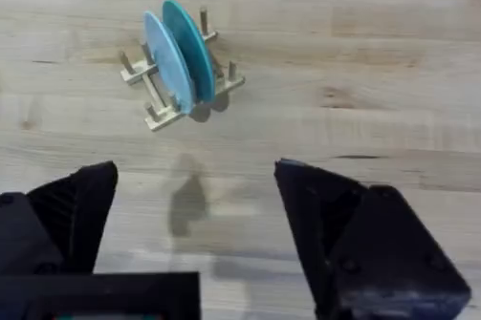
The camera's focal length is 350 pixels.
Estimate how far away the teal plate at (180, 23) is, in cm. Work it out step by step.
Real span ≈ 10.4 cm
Opposite edges: (170, 0), (213, 98)
Span in pixels = √((213 - 170)² + (98 - 0)²) = 107 px
Distance from the camera = focal length × real span / span in pixels = 350 × 10.4 / 107 = 34.0 cm
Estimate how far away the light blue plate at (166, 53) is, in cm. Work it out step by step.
Real span ≈ 10.5 cm
Opposite edges: (149, 11), (191, 112)
Span in pixels = √((191 - 149)² + (112 - 11)²) = 109 px
Distance from the camera = focal length × real span / span in pixels = 350 × 10.5 / 109 = 33.7 cm
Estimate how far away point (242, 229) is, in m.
0.401
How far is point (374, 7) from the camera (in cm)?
43.6
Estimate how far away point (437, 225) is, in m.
0.388
